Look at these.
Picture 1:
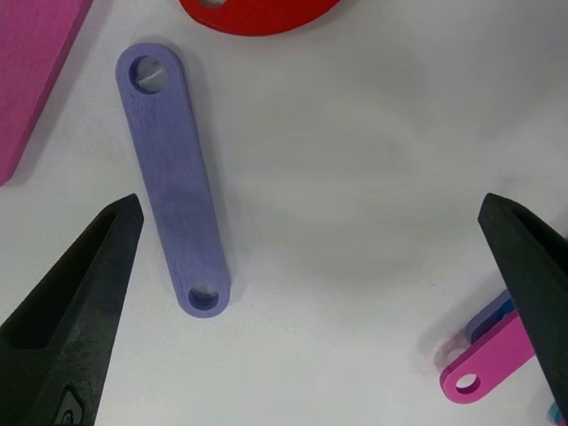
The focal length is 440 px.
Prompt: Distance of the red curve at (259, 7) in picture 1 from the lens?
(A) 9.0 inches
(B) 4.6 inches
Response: B

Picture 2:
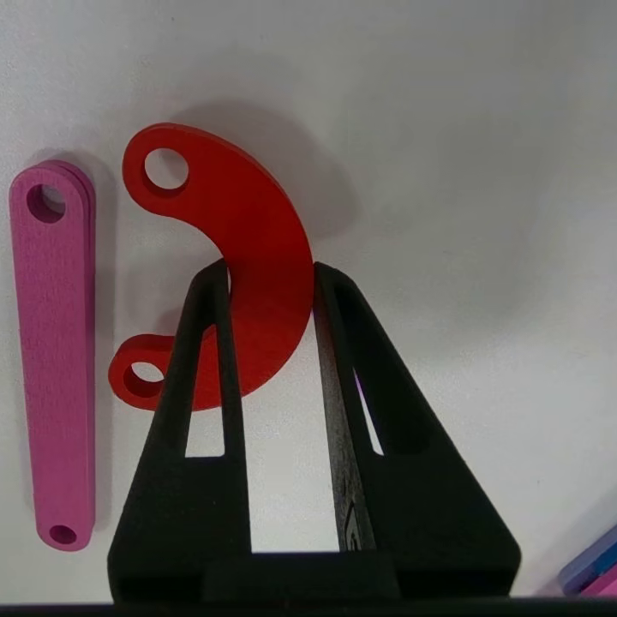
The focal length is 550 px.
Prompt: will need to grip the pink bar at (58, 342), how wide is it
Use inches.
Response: 0.8 inches

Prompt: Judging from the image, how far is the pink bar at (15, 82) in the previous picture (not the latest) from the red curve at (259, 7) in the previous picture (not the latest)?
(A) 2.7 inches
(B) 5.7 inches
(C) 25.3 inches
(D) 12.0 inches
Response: A

